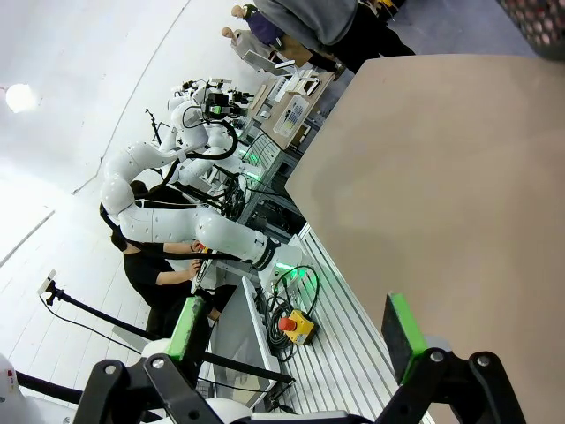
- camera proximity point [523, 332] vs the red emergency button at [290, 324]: point [523, 332]
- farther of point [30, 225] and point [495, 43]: point [30, 225]
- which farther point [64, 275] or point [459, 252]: point [64, 275]
